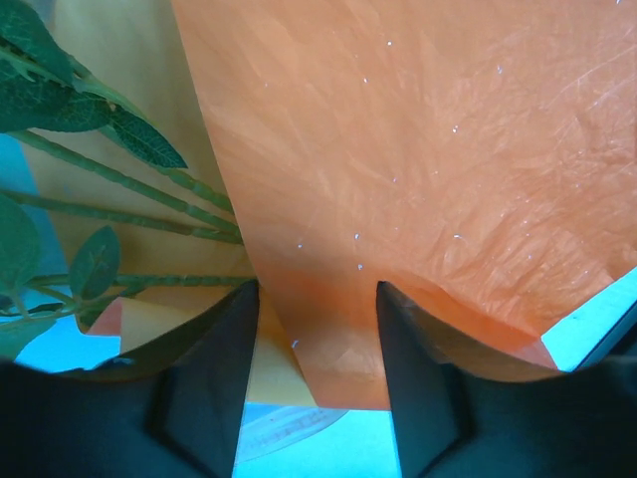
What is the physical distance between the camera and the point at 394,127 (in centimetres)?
17.8

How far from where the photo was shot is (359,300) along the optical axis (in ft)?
0.648

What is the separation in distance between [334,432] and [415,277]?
0.495ft

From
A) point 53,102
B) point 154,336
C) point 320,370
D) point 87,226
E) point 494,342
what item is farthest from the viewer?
point 494,342

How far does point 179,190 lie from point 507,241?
0.177 m

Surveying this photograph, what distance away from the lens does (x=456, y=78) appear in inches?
6.93

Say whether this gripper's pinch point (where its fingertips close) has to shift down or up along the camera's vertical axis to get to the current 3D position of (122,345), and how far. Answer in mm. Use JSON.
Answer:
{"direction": "down", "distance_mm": 20}

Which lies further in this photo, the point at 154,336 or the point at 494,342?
the point at 494,342

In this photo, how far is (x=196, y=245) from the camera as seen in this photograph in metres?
0.186

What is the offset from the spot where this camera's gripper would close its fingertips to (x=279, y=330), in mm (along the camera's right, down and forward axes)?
(-18, 22, 32)

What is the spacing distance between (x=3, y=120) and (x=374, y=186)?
5.48 inches

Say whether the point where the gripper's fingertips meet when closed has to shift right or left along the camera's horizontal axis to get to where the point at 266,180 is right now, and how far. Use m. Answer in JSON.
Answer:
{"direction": "left", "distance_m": 0.023}

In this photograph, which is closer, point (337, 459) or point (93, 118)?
point (93, 118)

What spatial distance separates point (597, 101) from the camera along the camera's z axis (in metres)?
0.193

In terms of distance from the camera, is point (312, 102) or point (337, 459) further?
point (337, 459)

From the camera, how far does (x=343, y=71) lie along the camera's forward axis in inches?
6.33

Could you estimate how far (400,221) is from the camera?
19.7cm

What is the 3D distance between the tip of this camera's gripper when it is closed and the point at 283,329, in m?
0.044

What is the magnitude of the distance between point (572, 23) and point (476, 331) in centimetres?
16.2

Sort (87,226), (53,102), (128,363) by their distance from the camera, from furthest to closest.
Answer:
1. (87,226)
2. (53,102)
3. (128,363)

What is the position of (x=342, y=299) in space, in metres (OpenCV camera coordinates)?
(0.010, 0.027, 0.194)

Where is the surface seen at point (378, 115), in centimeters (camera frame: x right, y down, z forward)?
(2.5, -5.8, 17.3)

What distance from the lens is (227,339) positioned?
0.100 m

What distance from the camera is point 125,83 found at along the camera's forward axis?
0.499 ft

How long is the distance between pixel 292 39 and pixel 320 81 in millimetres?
19

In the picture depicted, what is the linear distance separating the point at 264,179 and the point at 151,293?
0.244 feet

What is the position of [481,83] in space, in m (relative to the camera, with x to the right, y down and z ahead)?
(0.074, -0.075, 0.180)
